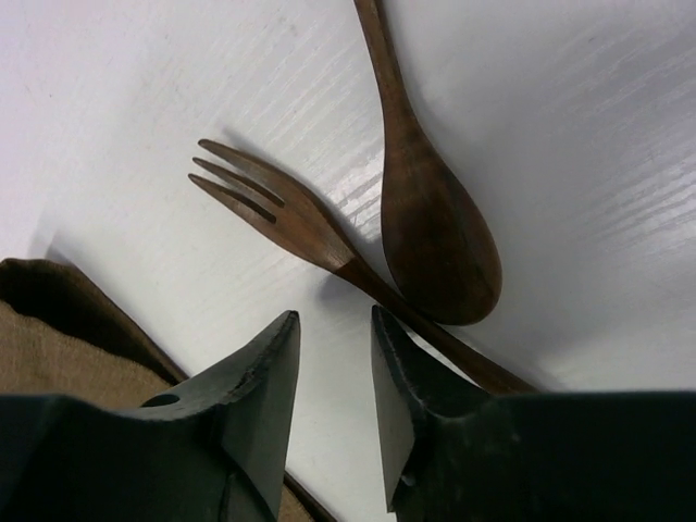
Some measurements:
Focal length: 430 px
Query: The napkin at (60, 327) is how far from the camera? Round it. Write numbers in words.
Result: Twenty-one centimetres
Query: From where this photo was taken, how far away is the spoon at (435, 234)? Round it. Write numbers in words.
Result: Twelve centimetres
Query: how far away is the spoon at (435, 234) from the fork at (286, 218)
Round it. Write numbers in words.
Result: Five centimetres
